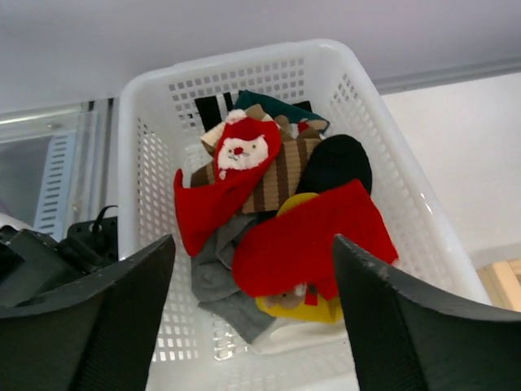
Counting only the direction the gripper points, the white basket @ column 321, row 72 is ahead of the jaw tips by 11.2in.
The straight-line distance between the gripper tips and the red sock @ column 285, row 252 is 6.1in.
